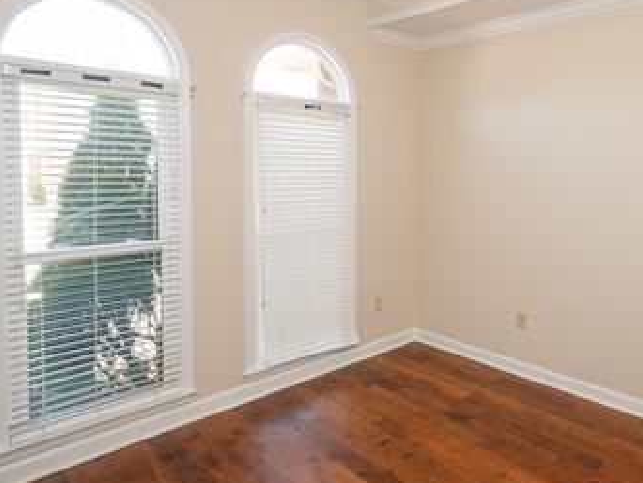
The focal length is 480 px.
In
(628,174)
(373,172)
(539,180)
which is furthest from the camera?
(373,172)

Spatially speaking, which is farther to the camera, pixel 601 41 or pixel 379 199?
pixel 379 199

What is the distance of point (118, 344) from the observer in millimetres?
2882

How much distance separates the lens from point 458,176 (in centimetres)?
361

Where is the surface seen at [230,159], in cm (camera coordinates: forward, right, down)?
(303, -50, -52)

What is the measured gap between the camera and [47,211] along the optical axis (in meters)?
2.60

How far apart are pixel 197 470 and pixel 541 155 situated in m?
2.66

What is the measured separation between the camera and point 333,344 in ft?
11.8

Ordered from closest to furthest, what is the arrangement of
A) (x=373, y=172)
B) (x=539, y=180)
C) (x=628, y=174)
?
(x=628, y=174) → (x=539, y=180) → (x=373, y=172)

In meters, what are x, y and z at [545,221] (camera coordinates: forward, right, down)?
(3.03, 1.55, -0.14)

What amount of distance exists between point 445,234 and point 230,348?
5.82 feet

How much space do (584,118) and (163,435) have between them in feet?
10.1

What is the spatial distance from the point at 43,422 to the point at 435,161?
9.37ft

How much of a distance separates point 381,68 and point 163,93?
1.63 m

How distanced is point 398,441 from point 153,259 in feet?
5.43

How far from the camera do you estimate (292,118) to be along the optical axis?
324 cm

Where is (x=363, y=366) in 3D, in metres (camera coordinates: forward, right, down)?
(3.69, 0.37, 0.90)

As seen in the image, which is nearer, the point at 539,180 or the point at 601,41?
the point at 601,41

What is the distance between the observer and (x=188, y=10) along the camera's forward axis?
2.78 metres

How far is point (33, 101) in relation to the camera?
250cm

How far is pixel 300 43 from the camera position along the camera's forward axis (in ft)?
10.5

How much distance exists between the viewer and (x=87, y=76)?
101 inches

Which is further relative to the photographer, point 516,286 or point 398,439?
point 516,286
